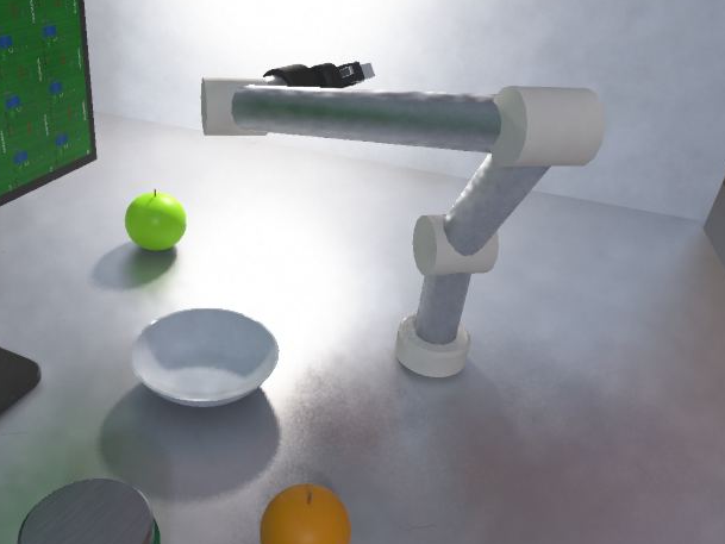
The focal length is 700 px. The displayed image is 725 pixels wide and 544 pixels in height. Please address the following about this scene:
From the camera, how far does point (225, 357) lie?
0.743m

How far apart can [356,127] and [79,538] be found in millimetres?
406

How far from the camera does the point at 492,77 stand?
1141 millimetres

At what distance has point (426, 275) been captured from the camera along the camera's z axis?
70.6 centimetres

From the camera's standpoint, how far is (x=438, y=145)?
1.974 ft

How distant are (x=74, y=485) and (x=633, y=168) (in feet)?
3.372

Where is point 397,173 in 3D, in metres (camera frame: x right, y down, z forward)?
(0.060, -0.172, 1.219)

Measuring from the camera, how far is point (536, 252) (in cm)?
103.5

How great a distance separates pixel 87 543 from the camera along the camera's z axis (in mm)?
393

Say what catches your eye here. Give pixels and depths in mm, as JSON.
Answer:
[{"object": "bowl", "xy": [204, 356], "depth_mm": 741}]

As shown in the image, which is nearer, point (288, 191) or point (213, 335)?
point (213, 335)

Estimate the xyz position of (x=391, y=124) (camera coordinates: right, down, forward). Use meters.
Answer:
(0.025, -0.130, 0.614)

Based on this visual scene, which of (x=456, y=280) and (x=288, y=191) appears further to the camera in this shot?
(x=288, y=191)

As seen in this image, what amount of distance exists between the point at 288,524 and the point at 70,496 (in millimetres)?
161

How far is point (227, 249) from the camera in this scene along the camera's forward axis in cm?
93.7

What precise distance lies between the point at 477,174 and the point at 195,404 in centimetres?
33.0

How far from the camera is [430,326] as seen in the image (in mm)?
748
